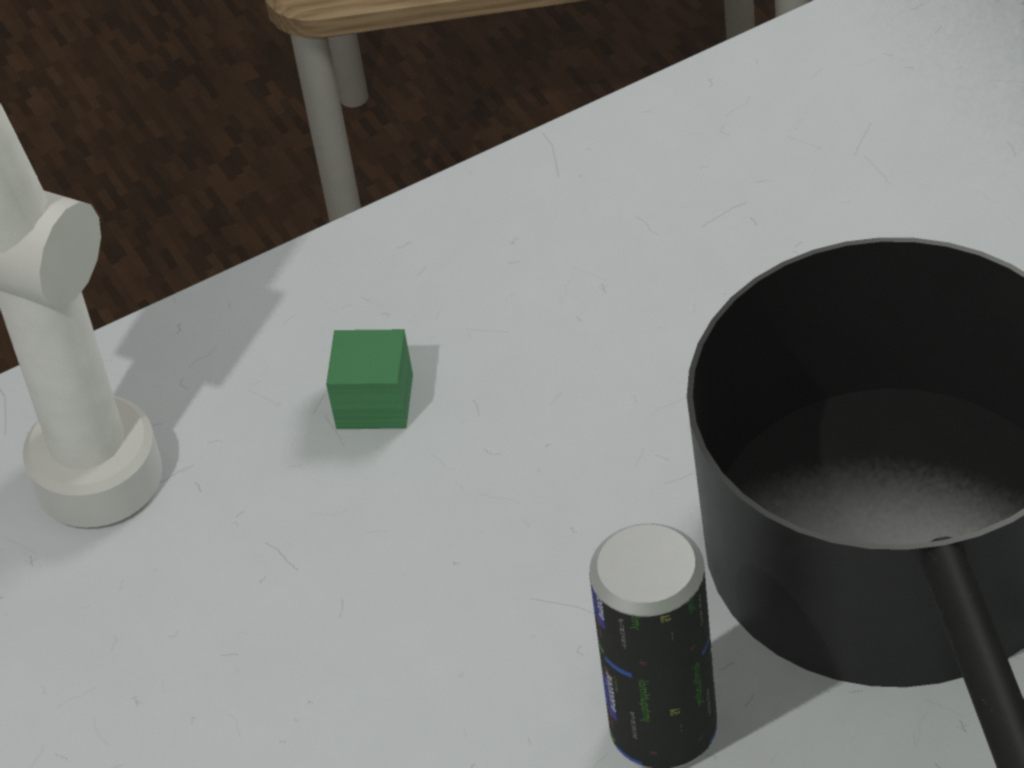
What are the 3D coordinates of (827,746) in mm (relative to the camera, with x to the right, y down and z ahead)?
(154, 176, 1436)

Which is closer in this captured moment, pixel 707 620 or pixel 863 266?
pixel 707 620

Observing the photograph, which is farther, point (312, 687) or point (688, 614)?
point (312, 687)

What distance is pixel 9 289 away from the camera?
144.2cm

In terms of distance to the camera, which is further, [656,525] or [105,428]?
[105,428]

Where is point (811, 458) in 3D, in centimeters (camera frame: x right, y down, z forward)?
(15.7, 3.9, 155.0)

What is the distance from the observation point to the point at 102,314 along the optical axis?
2713 mm

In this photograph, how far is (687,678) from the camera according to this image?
1382 millimetres

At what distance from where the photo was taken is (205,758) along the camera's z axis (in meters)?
1.468

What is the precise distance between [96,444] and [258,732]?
182mm

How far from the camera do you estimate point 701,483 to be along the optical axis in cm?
144.8

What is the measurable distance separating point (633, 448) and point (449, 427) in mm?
102

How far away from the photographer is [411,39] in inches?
114.86

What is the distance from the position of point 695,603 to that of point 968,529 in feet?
0.724

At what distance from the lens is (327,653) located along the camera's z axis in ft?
4.930

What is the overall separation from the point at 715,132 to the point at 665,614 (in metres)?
0.461

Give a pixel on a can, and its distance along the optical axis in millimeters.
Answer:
(654, 644), 1354 millimeters

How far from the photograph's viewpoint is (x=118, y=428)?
5.101ft
